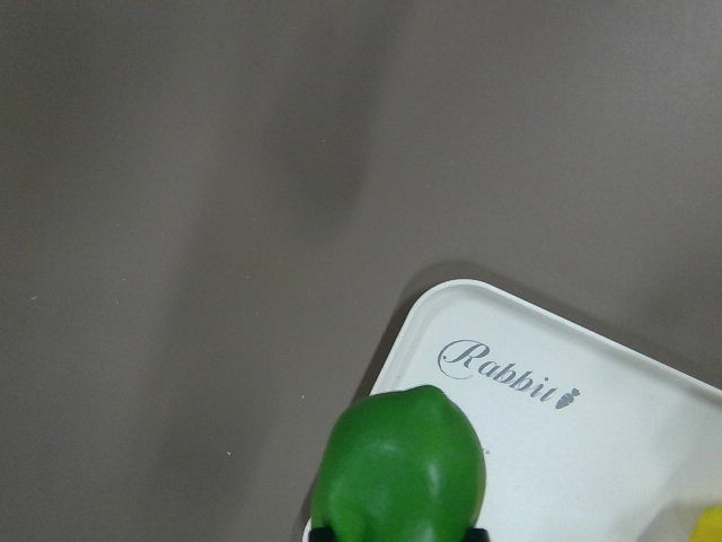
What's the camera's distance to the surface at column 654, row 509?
33.3 cm

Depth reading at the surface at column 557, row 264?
31.1 cm

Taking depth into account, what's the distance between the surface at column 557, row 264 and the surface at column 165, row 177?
24.0 cm

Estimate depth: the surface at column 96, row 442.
34.7 cm

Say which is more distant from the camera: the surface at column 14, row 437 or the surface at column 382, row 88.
The surface at column 14, row 437

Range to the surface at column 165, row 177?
31.5 cm

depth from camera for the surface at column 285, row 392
33.4 cm

